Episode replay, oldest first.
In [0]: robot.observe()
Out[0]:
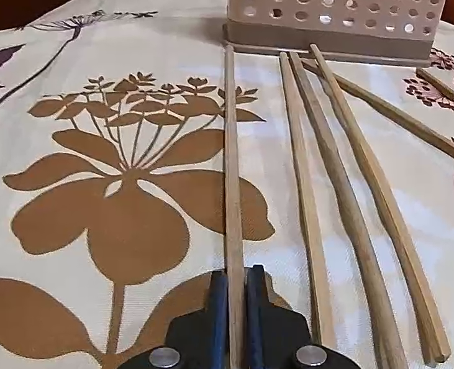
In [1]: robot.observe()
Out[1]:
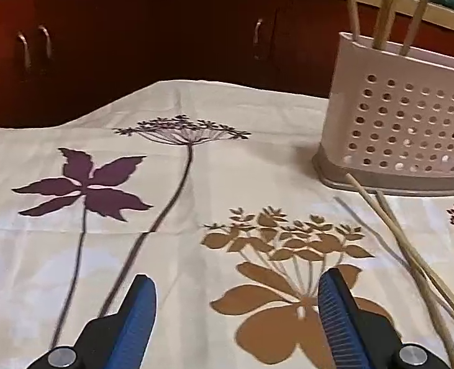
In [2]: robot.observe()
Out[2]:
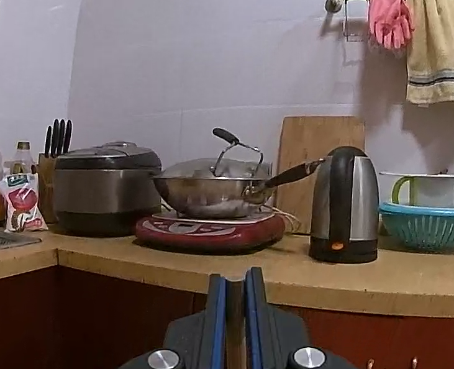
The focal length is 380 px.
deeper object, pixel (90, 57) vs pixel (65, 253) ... pixel (90, 57)
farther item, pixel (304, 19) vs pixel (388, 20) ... pixel (304, 19)
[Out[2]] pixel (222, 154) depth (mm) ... 831
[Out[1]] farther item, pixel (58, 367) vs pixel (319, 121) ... pixel (319, 121)
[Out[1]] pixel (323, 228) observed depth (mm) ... 320
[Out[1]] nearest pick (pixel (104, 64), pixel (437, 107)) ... pixel (437, 107)
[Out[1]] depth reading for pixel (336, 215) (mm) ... 341
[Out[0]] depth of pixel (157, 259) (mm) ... 140
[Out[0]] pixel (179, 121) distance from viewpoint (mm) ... 209
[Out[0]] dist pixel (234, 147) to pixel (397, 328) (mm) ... 114
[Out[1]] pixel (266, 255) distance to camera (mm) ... 289
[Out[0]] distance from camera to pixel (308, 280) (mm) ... 136
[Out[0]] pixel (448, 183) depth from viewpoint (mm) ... 177
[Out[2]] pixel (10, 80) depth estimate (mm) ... 1236
